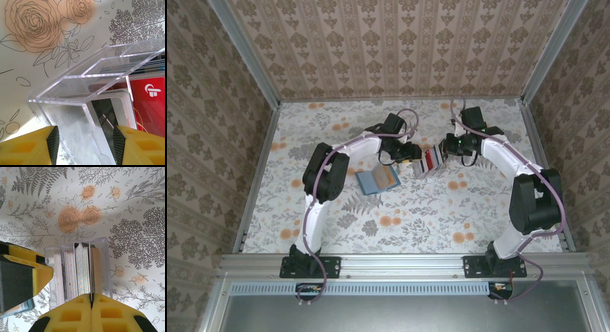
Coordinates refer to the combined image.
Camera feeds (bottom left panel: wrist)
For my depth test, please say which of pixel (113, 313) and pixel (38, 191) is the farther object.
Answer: Pixel (38, 191).
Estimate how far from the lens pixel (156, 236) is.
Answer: 17.2 cm.
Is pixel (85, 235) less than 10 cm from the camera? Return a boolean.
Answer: False
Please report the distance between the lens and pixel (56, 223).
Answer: 24.3 cm.
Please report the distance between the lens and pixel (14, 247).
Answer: 20.3 cm.
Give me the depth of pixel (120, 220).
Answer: 19.4 cm.
